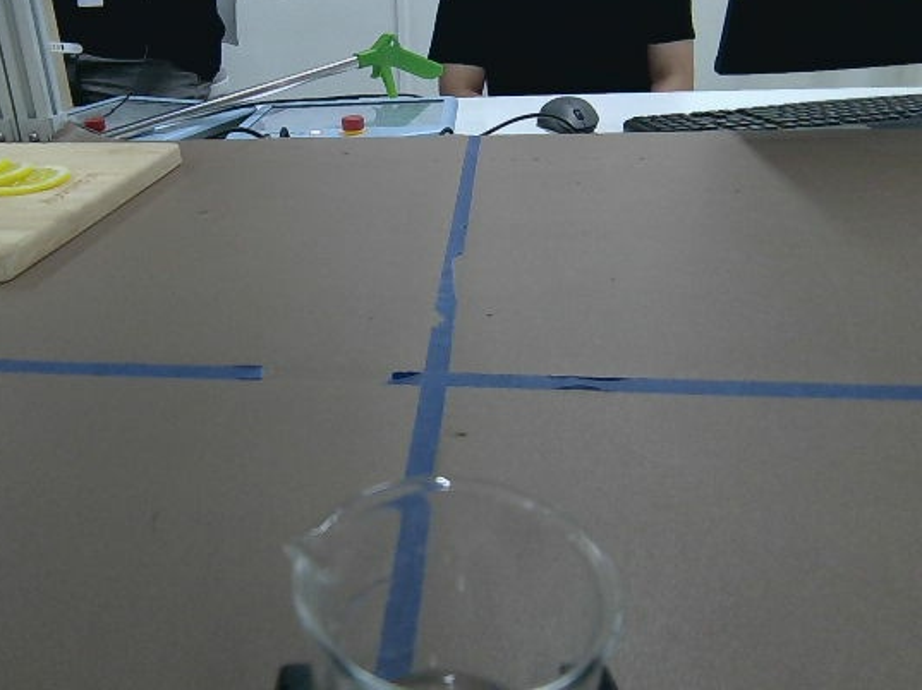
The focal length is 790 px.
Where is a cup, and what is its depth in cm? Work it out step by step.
Position in the image: (438, 582)
Endpoints: (292, 583), (617, 583)
Size in pixels = 617 − 292 = 325 px
Actual size ≈ 7.8 cm
Depth = focal length × actual size / size in pixels = 790 × 7.8 / 325 = 19.0 cm
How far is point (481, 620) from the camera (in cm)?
18.5
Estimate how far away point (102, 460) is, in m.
0.279
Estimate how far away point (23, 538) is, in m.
0.244
